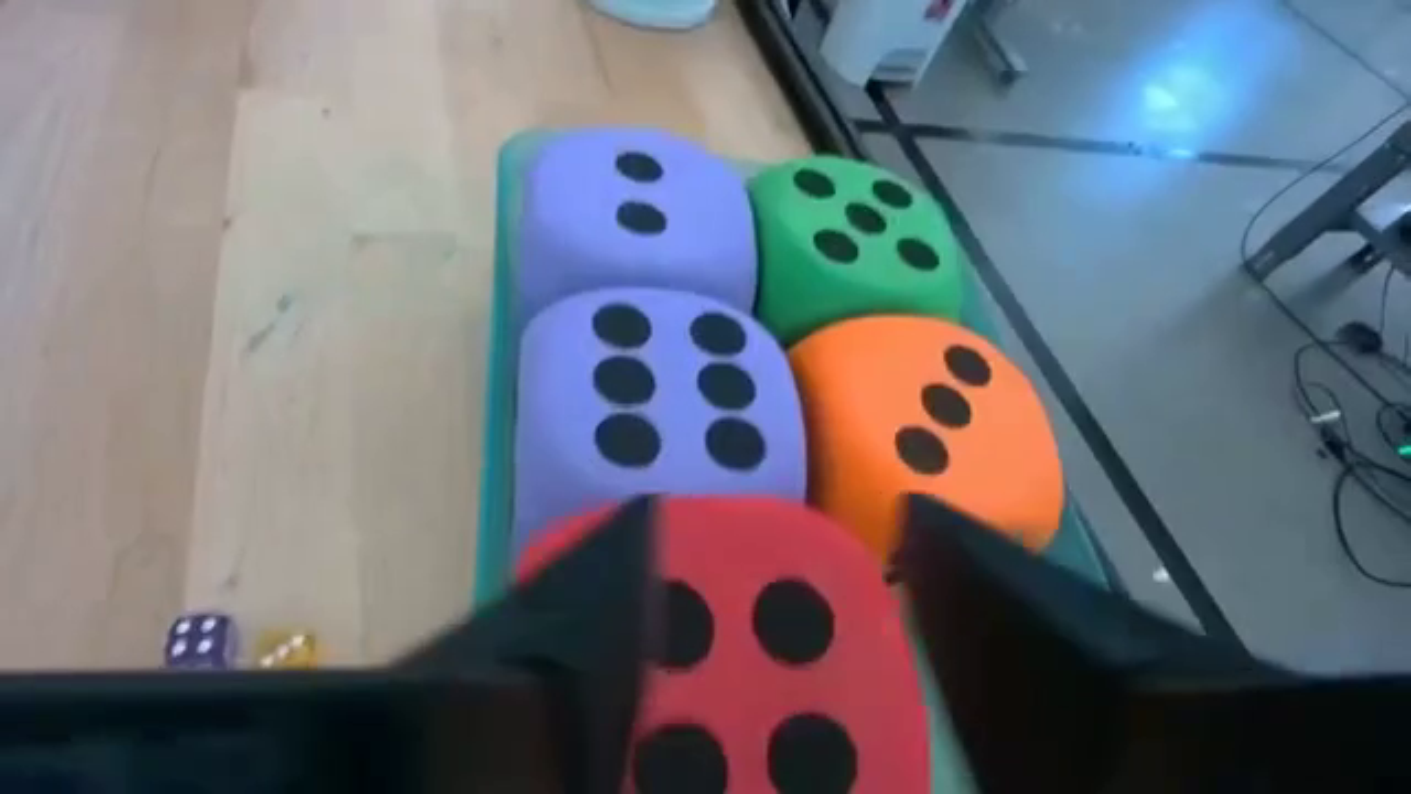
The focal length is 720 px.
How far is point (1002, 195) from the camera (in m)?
2.02
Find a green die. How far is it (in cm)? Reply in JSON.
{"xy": [860, 252], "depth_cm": 24.8}
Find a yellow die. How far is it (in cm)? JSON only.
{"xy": [287, 649], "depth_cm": 20.5}
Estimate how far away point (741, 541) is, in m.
0.12
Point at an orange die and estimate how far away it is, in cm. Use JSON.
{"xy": [922, 409], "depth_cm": 21.3}
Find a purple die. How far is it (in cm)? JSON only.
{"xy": [658, 411], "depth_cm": 18.9}
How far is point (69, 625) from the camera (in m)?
0.20
